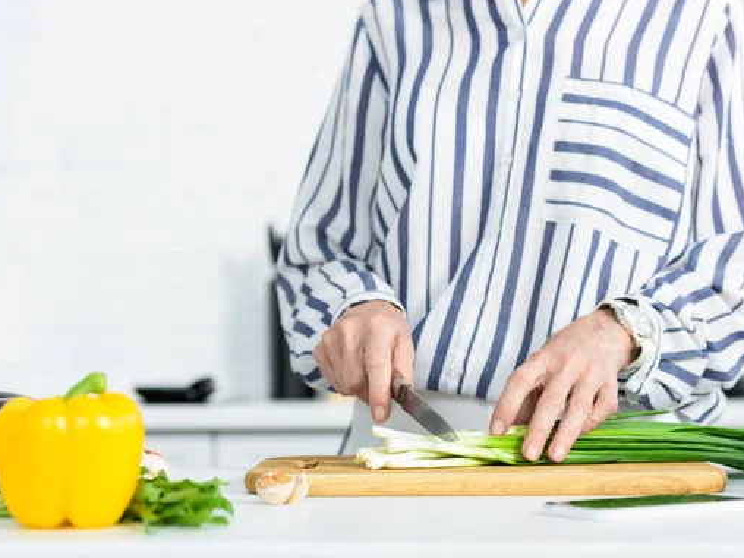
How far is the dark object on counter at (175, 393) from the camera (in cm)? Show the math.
Edges: (140, 399), (215, 388)
Real span: about 11.7 cm
Span in the image = sqrt((215 - 140)^2 + (399 - 388)^2) = 76 px
Focal length: about 1920 px
Distance from the camera = focal length * real span / span in the image = 1920 * 11.7 / 76 = 295.6 cm
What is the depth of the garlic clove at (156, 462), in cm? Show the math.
Edges: (150, 449), (150, 479)
Real span: about 2.2 cm
Span in the image = 479 - 449 = 30 px
Distance from the camera = focal length * real span / span in the image = 1920 * 2.2 / 30 = 140.8 cm
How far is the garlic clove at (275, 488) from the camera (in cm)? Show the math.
Edges: (255, 486), (295, 486)
Real span: about 2.8 cm
Span in the image = 295 - 255 = 40 px
Distance from the camera = focal length * real span / span in the image = 1920 * 2.8 / 40 = 134.4 cm
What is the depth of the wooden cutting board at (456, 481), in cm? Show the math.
Edges: (243, 475), (727, 475)
Real span: about 35.3 cm
Span in the image = 727 - 243 = 484 px
Distance from the camera = focal length * real span / span in the image = 1920 * 35.3 / 484 = 140.0 cm
